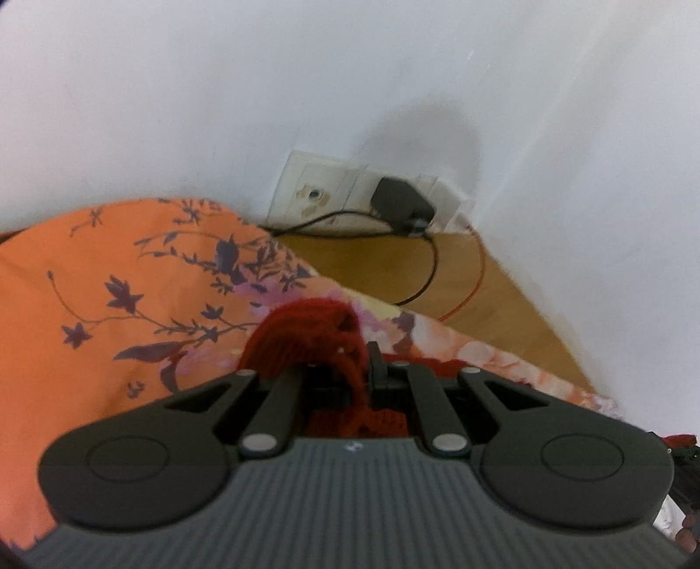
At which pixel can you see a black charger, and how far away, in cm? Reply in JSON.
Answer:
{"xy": [400, 204], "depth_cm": 35.2}

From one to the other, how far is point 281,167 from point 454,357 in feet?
0.830

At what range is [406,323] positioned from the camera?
11.77 inches

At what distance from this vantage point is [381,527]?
0.127ft

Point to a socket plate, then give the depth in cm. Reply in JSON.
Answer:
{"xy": [315, 197], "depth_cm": 34.8}

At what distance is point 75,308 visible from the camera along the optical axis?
169 millimetres

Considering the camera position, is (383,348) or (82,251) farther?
(383,348)

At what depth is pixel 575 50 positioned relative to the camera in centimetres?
33.4

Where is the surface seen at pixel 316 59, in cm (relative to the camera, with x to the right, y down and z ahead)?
(-3.0, -18.2, 23.4)

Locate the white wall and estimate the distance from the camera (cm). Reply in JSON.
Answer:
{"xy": [219, 110], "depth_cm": 22.9}

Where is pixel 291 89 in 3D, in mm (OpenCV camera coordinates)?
(-52, -159, 248)

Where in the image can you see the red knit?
[302, 337]

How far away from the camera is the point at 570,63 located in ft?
1.166

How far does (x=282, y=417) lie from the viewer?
70 millimetres

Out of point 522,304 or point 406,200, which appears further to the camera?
point 522,304

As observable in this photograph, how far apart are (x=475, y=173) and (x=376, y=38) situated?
0.293m

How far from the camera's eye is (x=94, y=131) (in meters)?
0.176

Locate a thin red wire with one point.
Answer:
[483,264]

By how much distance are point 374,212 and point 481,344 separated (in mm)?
205

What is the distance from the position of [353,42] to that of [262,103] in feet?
0.321

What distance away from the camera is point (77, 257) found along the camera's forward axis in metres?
0.180

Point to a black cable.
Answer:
(435, 261)

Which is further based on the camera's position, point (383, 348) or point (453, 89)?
point (453, 89)
